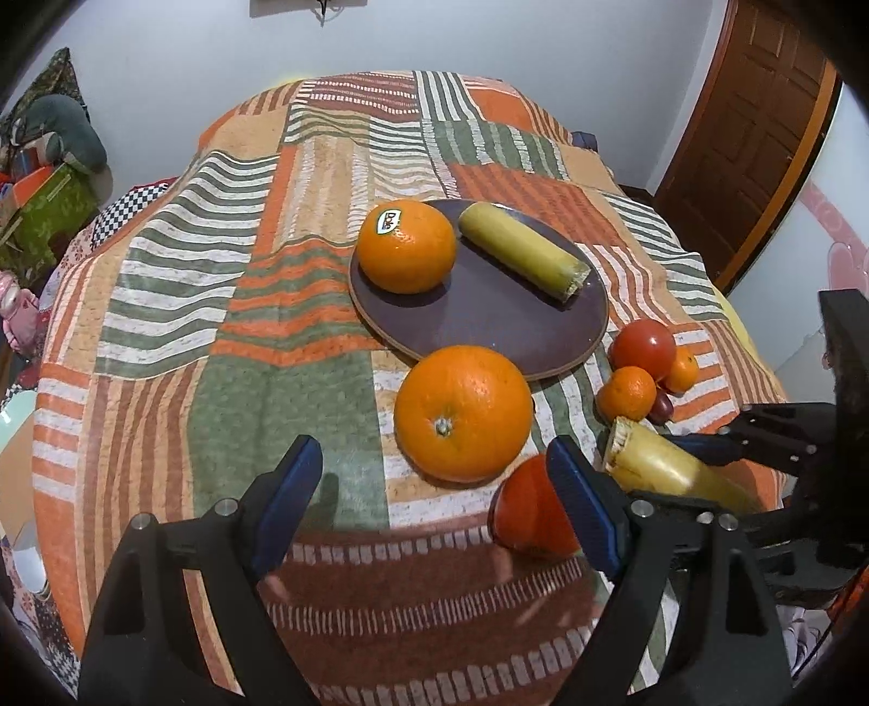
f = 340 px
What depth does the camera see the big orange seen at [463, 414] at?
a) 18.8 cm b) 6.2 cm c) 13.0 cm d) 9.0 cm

c

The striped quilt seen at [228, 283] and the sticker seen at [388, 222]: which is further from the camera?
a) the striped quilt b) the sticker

a

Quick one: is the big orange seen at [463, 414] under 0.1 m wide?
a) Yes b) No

a

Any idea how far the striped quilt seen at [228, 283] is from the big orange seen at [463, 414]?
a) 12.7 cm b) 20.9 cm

b

